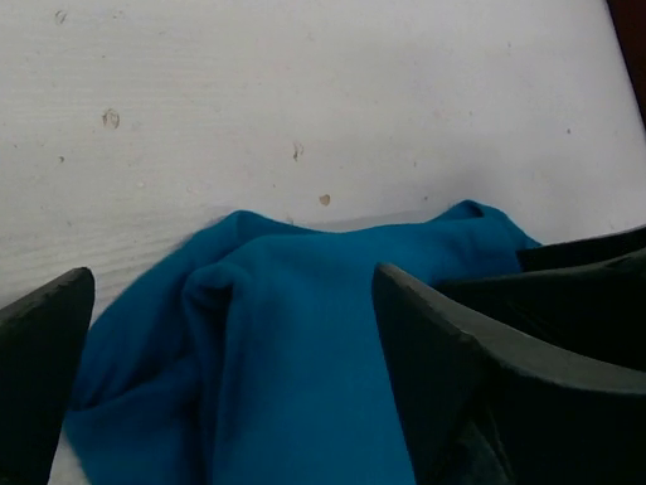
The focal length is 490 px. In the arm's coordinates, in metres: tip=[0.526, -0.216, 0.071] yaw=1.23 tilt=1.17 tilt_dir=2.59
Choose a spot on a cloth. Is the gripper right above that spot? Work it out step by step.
Cloth: at (234, 372)
Going straight down, the gripper lands at: (183, 286)
Gap right in the picture ≈ 0.021 m
Gap up in the picture ≈ -0.031 m
Picture right, in the arm's axes = (cos(yaw), sin(yaw)) = (cos(1.23), sin(1.23)) = (0.334, 0.942)
Picture up, in the arm's axes = (-sin(yaw), cos(yaw)) = (-0.942, 0.334)
Move = gap right · picture right + gap up · picture up = 0.021 · (0.334, 0.942) + (-0.031) · (-0.942, 0.334) = (0.036, 0.009) m
New position = tip + move = (0.526, -0.216) + (0.036, 0.009) = (0.562, -0.207) m
Distance to move = √(0.036² + 0.009²) = 0.037 m
Lined up (within 0.02 m)? 0.037 ≥ 0.02, so no
